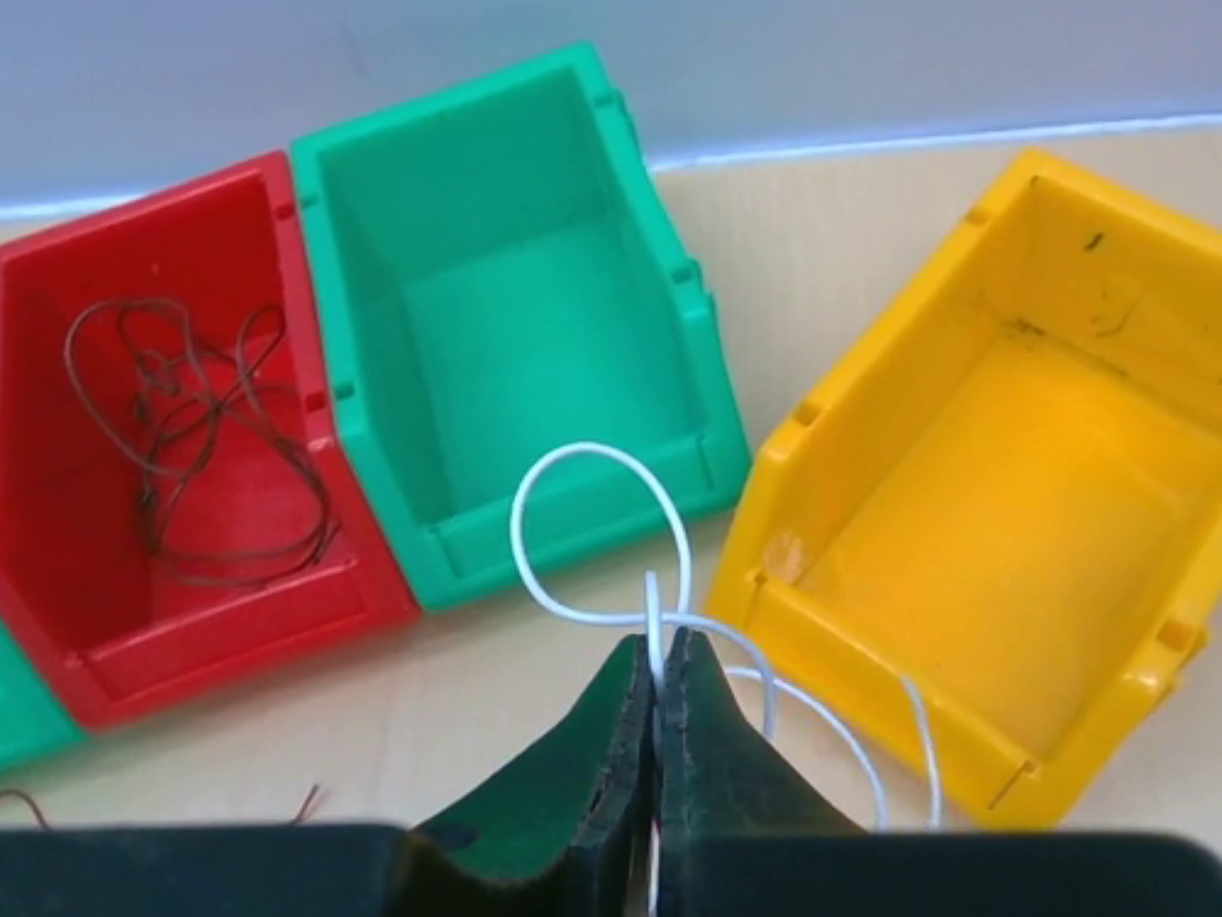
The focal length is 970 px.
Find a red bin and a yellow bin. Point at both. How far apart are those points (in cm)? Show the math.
Red bin: at (154, 440), depth ≈ 39.6 cm
Yellow bin: at (1006, 513), depth ≈ 33.2 cm
Offset in the image plane ≈ 33.3 cm
Depth offset = 39.6 - 33.2 = 6.4 cm
Total distance = √(offset in the image plane² + depth offset²) = √(33.3² + 6.4²) = 33.9 cm
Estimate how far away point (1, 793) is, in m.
0.340
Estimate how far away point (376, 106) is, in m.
0.423
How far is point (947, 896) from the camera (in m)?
0.032
